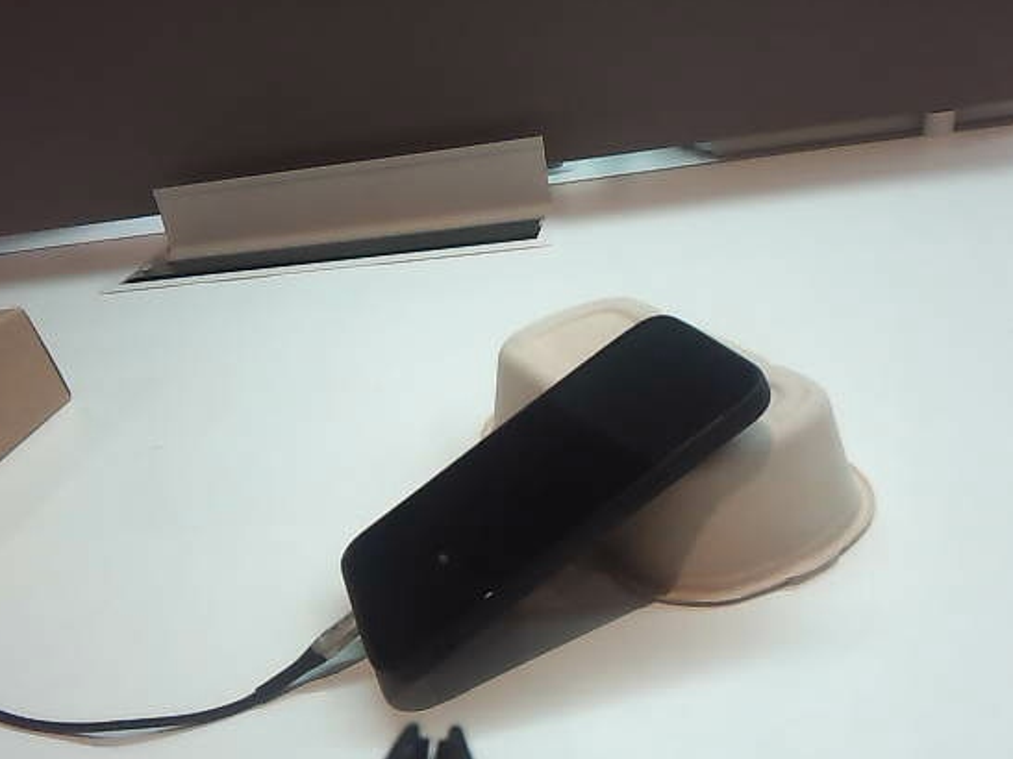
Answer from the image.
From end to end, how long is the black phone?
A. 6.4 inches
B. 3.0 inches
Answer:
A
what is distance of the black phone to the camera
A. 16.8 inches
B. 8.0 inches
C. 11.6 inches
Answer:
C
